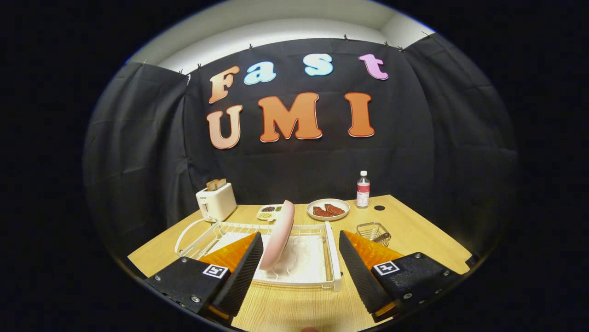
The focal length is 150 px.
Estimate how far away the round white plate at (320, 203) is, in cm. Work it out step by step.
True span: about 20.1 cm
Edges: (306, 209), (349, 209)
Span in pixels = 349 - 306 = 43 px
Depth = focal length * true span / span in pixels = 150 * 20.1 / 43 = 70.1 cm
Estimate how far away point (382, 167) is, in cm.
79.7
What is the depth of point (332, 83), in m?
0.73
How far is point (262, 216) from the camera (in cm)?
65.4
